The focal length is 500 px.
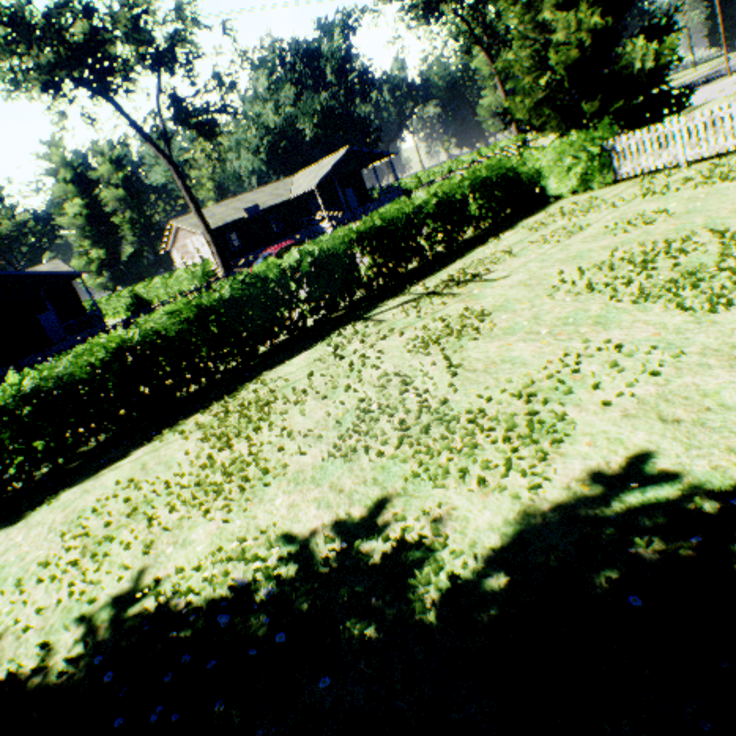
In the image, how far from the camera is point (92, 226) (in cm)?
6735

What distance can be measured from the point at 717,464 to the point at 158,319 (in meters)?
10.1

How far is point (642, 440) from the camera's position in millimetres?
4754

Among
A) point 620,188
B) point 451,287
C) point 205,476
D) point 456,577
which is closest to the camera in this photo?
point 456,577

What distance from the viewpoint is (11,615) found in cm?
565

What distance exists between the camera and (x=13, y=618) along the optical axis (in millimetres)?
5547

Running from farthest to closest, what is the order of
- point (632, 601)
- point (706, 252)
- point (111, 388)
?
point (111, 388)
point (706, 252)
point (632, 601)

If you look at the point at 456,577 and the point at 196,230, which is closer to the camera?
the point at 456,577

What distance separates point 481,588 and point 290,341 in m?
9.88

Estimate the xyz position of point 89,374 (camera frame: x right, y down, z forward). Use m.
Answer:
(-6.17, 0.14, 10.65)

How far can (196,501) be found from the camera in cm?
664

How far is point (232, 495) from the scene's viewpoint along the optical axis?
645 cm

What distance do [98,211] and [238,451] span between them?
7309cm

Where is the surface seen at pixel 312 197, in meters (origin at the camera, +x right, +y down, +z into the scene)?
(-5.88, -17.72, 51.26)

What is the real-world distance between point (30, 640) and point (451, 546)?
4.46 m

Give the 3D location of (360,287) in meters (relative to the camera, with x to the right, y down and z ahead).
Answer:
(-0.27, -2.24, 13.90)

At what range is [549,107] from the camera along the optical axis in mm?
20254

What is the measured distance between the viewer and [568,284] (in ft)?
30.5

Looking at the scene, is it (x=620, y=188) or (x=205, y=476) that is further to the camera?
(x=620, y=188)

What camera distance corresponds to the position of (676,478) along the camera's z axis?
4.21 meters

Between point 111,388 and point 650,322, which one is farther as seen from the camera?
point 111,388

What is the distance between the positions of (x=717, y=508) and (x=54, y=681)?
5.57 meters

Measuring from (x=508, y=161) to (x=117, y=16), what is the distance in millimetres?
21516
